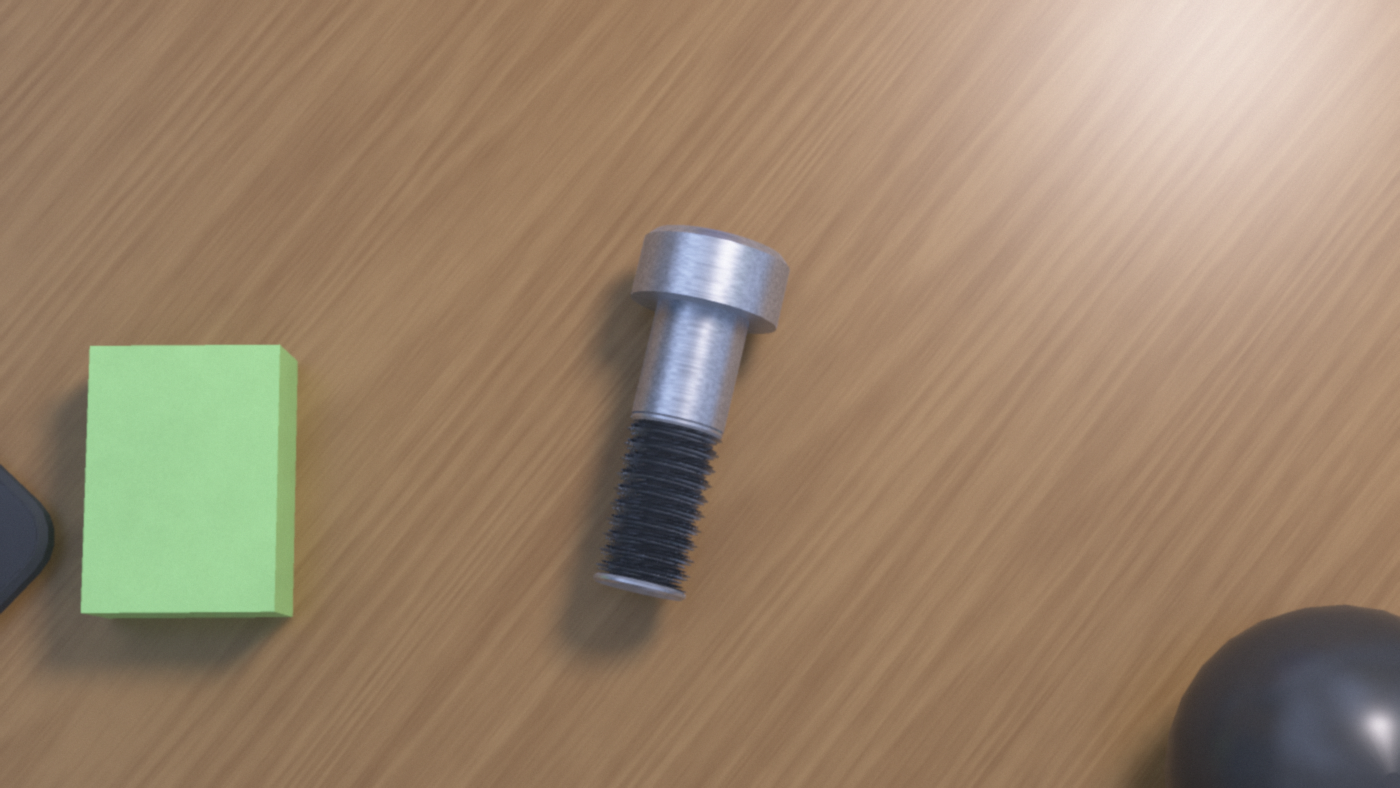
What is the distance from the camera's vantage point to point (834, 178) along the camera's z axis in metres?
0.487

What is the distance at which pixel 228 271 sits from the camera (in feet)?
1.588

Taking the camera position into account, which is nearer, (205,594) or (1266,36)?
(205,594)

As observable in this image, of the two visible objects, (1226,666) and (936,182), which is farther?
(936,182)

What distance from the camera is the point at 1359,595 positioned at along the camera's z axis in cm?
47.4

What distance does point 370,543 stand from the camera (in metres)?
0.476

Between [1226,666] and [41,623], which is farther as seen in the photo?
[41,623]

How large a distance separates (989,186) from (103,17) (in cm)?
19.6

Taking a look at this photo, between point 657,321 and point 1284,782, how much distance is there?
15.2 cm

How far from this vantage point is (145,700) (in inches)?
18.53

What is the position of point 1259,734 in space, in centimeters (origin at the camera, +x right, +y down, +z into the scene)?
(10.2, 6.2, 41.3)

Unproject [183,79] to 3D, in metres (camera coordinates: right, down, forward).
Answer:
(-0.112, -0.068, 0.490)

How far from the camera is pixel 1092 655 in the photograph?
47.2 centimetres

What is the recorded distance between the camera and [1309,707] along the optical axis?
410 millimetres

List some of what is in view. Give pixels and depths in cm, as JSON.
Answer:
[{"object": "block", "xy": [190, 482], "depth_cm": 45.6}]

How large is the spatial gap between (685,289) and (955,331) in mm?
65

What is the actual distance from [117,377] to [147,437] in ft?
0.046

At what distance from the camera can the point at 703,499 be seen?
0.458m
